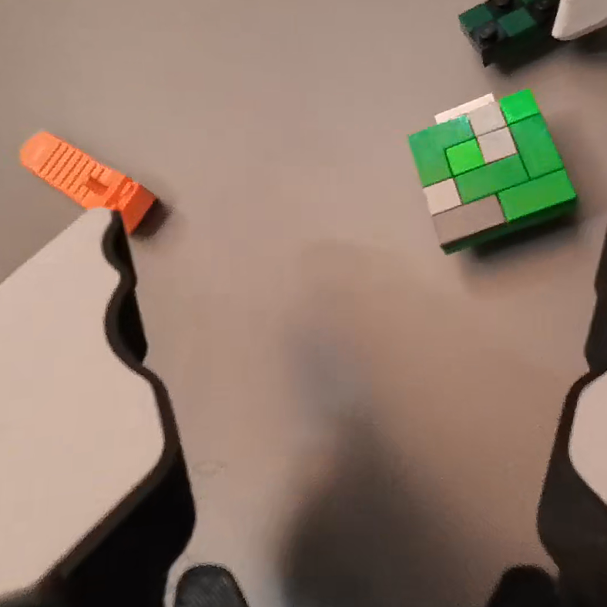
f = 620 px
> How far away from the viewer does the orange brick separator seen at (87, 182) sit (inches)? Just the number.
7.9
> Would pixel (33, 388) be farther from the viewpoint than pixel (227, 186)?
No.
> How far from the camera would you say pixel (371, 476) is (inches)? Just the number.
5.8
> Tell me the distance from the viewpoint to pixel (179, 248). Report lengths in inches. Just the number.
7.7
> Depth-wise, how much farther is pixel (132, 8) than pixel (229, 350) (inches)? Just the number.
2.9
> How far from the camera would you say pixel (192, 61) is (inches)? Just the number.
8.7
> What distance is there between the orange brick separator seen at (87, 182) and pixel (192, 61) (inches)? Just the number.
2.4
